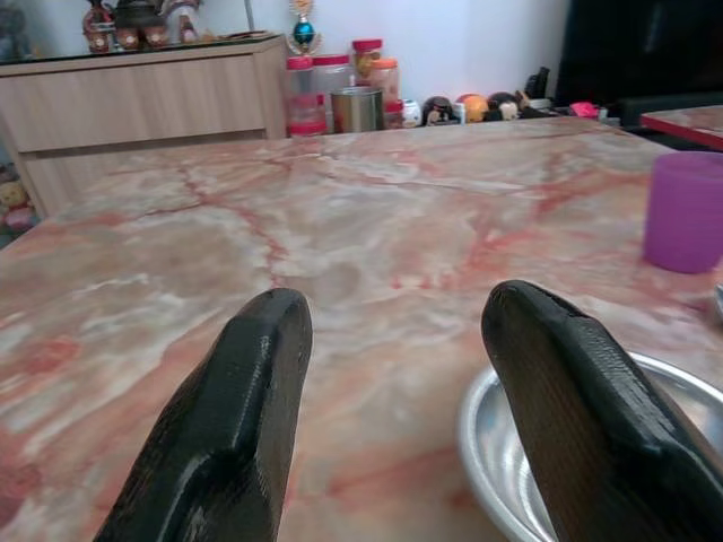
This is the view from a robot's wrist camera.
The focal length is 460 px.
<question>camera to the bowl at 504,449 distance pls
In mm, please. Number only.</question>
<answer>214</answer>
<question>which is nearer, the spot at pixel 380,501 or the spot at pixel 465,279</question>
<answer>spot at pixel 380,501</answer>
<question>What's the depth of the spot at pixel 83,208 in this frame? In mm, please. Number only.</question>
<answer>613</answer>
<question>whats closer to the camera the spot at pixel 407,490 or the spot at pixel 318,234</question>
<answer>spot at pixel 407,490</answer>
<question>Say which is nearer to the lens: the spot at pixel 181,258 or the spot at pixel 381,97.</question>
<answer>spot at pixel 181,258</answer>
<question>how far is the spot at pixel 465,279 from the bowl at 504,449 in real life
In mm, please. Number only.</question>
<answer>184</answer>
